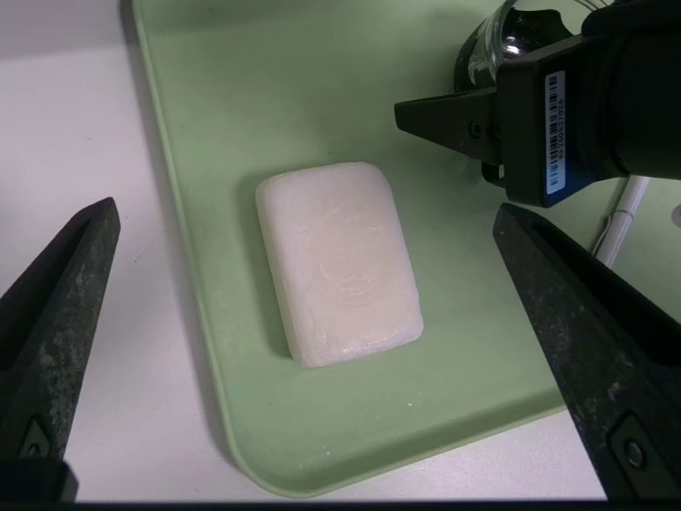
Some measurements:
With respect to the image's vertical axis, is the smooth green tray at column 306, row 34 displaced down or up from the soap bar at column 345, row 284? up
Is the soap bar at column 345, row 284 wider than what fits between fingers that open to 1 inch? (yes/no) yes
